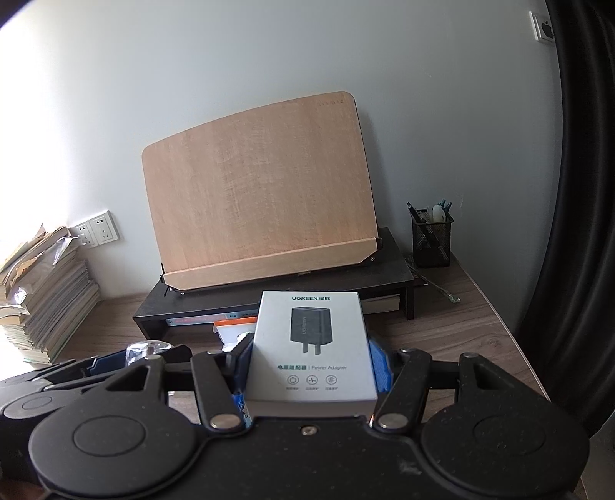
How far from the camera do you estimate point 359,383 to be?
0.10 metres

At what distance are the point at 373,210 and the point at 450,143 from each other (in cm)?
25.1

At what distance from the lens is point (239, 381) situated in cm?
9.7

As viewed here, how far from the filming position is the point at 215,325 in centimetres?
44.2

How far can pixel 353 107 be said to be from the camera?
38.7 cm

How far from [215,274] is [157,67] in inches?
18.03

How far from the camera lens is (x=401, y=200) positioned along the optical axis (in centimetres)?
55.0

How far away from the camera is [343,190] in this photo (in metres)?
0.42

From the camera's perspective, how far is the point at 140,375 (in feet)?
0.25

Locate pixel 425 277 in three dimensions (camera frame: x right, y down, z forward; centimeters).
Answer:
(21.9, 1.4, 50.8)

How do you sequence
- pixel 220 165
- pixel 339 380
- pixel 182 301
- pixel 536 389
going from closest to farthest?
pixel 339 380, pixel 536 389, pixel 220 165, pixel 182 301

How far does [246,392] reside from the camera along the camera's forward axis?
0.333 ft

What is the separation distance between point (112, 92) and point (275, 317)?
675 millimetres

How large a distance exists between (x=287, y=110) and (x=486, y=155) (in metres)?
0.42

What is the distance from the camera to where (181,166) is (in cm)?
43.4

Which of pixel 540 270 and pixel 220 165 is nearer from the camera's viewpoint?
pixel 220 165

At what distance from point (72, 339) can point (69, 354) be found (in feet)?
0.23

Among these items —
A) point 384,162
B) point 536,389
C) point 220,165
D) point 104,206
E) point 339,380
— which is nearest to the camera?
point 339,380

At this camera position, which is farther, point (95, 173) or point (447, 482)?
point (95, 173)

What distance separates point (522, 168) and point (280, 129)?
53.5 centimetres

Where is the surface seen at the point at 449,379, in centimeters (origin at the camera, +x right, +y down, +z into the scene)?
(4.7, 3.7, 8.3)

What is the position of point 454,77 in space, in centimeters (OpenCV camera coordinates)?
(28.3, -37.5, 41.2)
